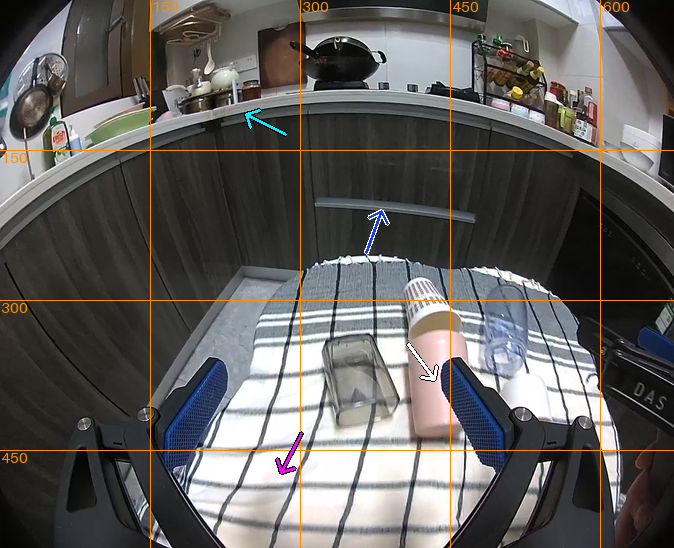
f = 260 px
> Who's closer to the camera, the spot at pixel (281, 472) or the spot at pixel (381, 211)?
spot at pixel (281, 472)
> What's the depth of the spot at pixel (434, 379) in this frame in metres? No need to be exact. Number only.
0.24
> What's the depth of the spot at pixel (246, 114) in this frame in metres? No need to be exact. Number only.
0.73
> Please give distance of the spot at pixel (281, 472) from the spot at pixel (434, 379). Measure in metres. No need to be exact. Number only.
0.19
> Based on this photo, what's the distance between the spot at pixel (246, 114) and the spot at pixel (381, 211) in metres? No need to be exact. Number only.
0.60
